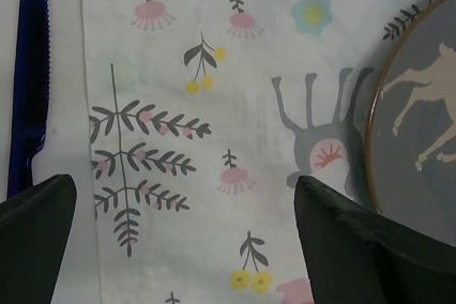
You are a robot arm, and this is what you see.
To slide the blue knife at (32,49) away from the centre of the photo, which side of it should you push on, right or left?
[A] left [B] right
B
Pulling the blue knife at (32,49) to centre it in the picture: is the trailing edge its right or left side?
[A] left [B] right
A
Tapping the plate at (451,143) on its right edge sends it which way, away from the centre or toward the centre of the image?
[A] toward the centre [B] away from the centre
A
